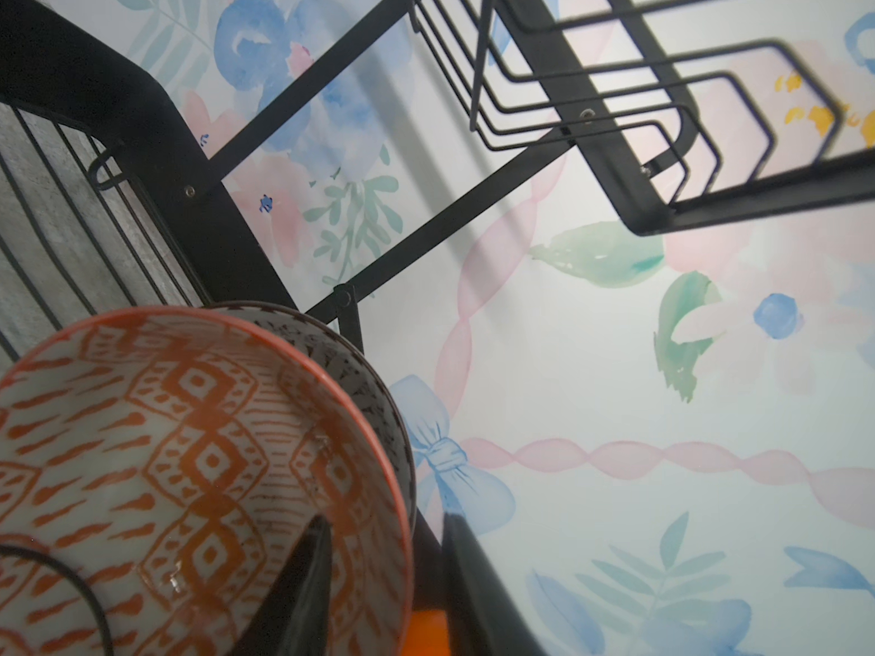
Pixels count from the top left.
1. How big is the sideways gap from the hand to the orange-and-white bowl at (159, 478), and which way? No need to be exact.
left 0.08 meters
